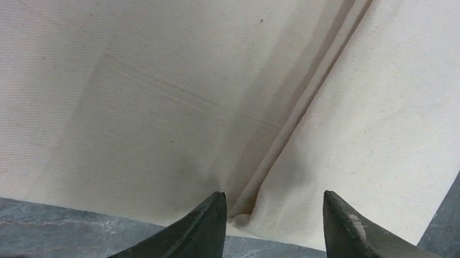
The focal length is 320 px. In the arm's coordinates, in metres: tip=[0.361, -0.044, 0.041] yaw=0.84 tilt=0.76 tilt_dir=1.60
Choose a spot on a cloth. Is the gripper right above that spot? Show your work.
Cloth: at (158, 92)
Where the gripper would land: (273, 197)
Error right in the picture ≈ -0.038 m
Error up in the picture ≈ 0.050 m
Picture right, in the arm's axes = (cos(yaw), sin(yaw)) = (cos(0.84), sin(0.84)) = (0.667, 0.745)
Picture up, in the arm's axes = (-sin(yaw), cos(yaw)) = (-0.745, 0.667)
Move = error right · picture right + error up · picture up = -0.038 · (0.667, 0.745) + 0.050 · (-0.745, 0.667) = (-0.063, 0.005) m
Goal = tip + move = (0.361, -0.044) + (-0.063, 0.005) = (0.298, -0.039) m
Distance to move = √((-0.063)² + 0.005²) = 0.063 m
Lined up (within 0.02 m)? 0.063 ≥ 0.02, so no
